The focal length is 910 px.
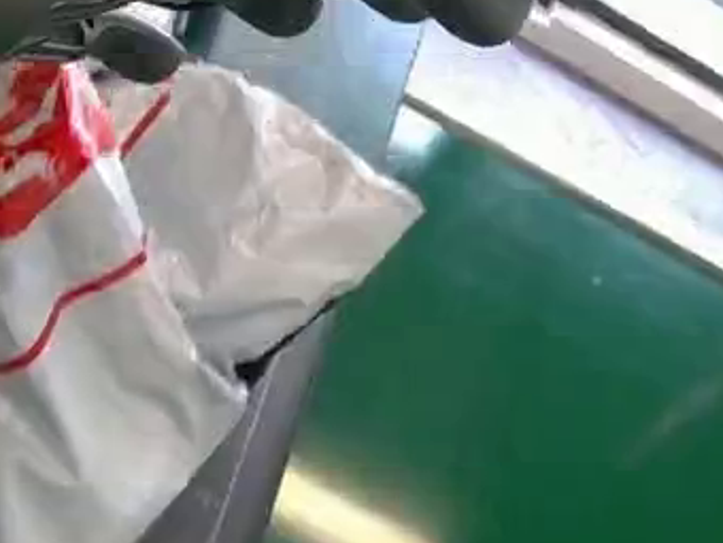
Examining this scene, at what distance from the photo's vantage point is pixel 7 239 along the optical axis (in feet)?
0.633

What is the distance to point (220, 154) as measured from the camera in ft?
0.902

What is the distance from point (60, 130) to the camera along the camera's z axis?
202mm

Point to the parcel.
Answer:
[5, 320]

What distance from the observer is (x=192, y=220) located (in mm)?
270
